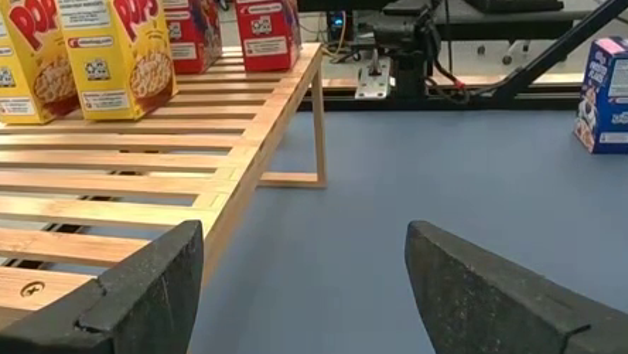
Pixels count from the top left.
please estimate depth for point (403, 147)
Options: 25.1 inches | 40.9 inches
25.1 inches
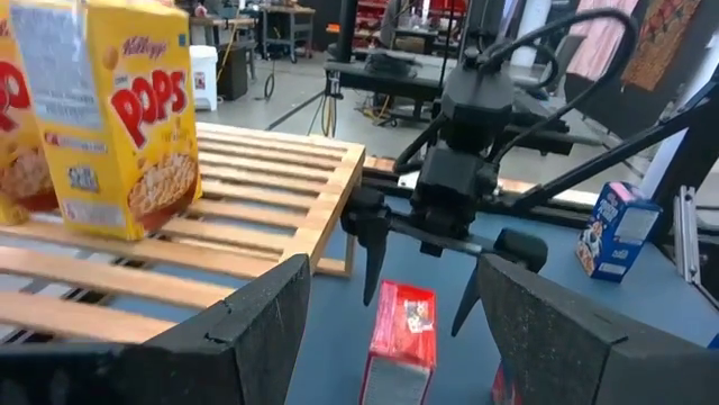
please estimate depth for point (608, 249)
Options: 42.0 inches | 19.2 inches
19.2 inches
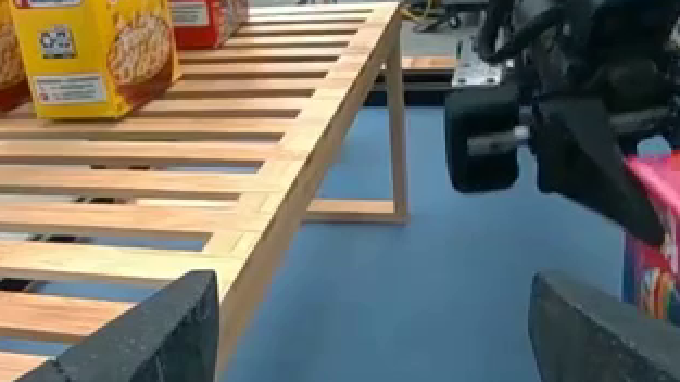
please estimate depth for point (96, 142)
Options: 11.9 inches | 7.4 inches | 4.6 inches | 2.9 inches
11.9 inches
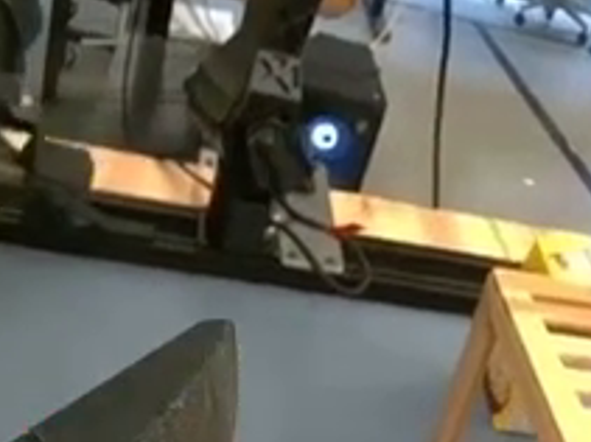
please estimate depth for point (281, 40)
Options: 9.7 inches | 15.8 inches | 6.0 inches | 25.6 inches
25.6 inches
